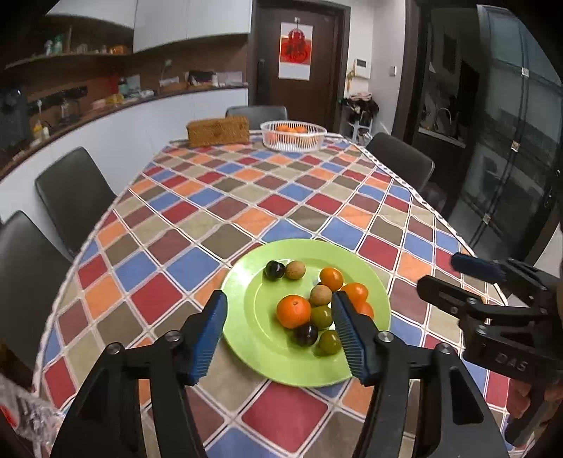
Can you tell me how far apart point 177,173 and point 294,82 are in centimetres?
195.5

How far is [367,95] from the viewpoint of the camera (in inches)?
65.28

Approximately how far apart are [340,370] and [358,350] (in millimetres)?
148

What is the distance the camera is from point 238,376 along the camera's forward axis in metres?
0.196

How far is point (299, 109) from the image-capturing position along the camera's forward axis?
203.5cm

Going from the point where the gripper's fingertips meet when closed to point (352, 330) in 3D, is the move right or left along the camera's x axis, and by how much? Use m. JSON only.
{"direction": "right", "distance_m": 0.033}

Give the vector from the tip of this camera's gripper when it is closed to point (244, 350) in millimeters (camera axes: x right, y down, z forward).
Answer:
(-36, 81, 73)

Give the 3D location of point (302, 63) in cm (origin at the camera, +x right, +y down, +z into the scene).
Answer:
(23.8, -180.9, 168.7)

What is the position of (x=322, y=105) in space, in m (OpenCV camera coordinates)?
(0.474, -1.466, 2.026)

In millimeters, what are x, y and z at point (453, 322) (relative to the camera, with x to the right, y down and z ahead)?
(272, 130, 237)

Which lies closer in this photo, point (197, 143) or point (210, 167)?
point (210, 167)

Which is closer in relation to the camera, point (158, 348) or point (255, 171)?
point (158, 348)

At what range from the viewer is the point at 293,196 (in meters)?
0.485

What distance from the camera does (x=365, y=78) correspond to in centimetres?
167.2

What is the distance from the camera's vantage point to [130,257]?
12.40 inches

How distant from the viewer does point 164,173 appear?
58.5 cm

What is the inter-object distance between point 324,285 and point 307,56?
2384 mm

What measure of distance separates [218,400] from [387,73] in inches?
91.76

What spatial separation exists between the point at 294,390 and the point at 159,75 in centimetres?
234.0

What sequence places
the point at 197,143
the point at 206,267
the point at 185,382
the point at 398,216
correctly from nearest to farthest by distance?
the point at 185,382
the point at 206,267
the point at 398,216
the point at 197,143

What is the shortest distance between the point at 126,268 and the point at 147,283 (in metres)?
0.063

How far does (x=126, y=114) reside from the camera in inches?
41.02

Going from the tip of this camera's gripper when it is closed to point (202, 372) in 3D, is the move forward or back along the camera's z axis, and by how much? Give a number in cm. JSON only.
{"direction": "back", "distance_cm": 5.8}

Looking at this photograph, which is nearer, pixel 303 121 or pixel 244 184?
pixel 244 184

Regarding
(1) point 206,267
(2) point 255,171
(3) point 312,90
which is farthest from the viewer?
(3) point 312,90

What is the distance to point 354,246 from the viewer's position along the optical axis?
362 millimetres

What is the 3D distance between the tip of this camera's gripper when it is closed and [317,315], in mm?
122
